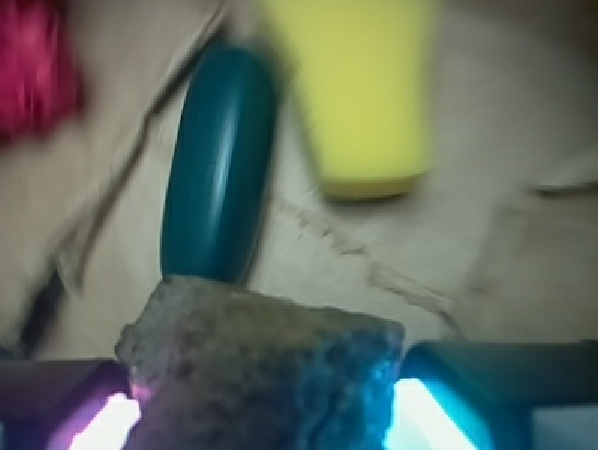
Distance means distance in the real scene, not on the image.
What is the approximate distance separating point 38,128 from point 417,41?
0.116 metres

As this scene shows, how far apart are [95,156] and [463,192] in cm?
11.0

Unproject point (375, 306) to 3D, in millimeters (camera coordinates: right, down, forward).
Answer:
(22, 23, 142)

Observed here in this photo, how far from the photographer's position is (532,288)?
0.457 feet

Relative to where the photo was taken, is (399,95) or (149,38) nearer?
(399,95)

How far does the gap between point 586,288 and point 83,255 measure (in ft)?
0.473

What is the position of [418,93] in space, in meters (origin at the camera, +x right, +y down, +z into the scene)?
(0.028, -0.031, 0.117)

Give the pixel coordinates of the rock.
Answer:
(267,428)

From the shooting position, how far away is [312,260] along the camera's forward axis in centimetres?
14.3

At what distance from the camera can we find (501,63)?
0.472 ft

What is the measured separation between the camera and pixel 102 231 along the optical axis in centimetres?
14.5

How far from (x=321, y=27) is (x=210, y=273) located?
0.218 ft

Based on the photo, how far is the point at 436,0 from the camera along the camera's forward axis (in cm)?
14.4

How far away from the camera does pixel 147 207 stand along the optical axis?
145mm

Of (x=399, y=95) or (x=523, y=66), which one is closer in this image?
(x=399, y=95)

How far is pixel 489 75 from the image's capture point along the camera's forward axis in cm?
14.4

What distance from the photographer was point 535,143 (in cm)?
14.3
